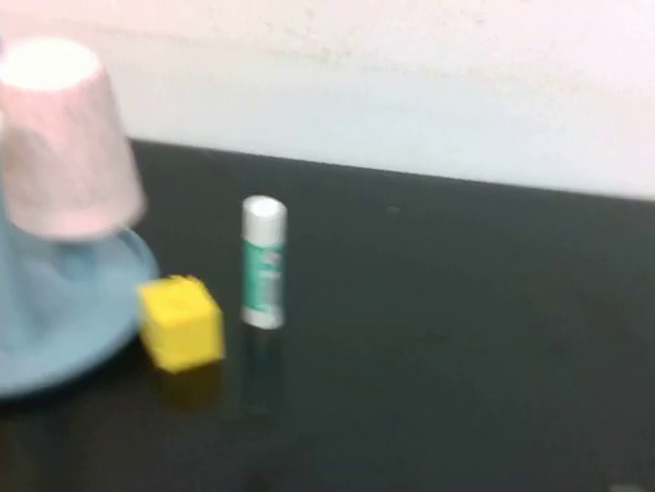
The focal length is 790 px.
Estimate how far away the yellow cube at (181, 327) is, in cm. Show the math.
Physical span ≈ 4.8 cm
Endpoints: (177, 274), (185, 371)
Span in the image = √((185 − 177)² + (371 − 274)²) = 97 px
Depth = focal length × physical span / span in the image = 790 × 4.8 / 97 = 39.1 cm
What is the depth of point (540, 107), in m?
0.521
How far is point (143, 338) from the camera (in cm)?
39.8
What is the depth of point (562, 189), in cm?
55.8
